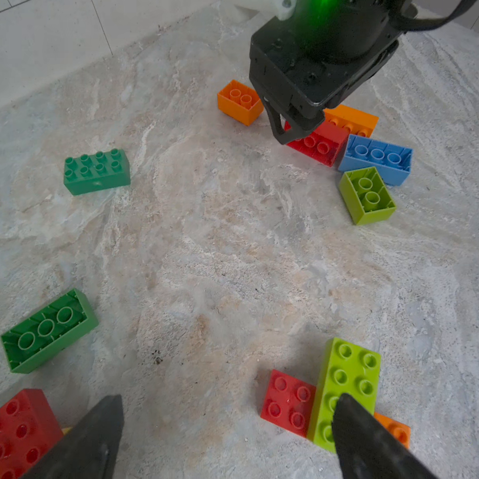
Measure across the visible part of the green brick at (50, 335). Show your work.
True size ≈ 3.6 cm
Edges: (35, 313), (60, 351)
Size in the image = sqrt((60 - 35)^2 + (351 - 313)^2) = 45 px
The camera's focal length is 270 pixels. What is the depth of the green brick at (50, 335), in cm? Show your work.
Depth = focal length * true size / size in the image = 270 * 3.6 / 45 = 21.6 cm
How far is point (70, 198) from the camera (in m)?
0.286
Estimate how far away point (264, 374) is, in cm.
21.0
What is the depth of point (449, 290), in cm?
22.7
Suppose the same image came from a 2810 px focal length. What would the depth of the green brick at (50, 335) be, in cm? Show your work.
Depth = focal length * true size / size in the image = 2810 * 3.6 / 45 = 224.8 cm
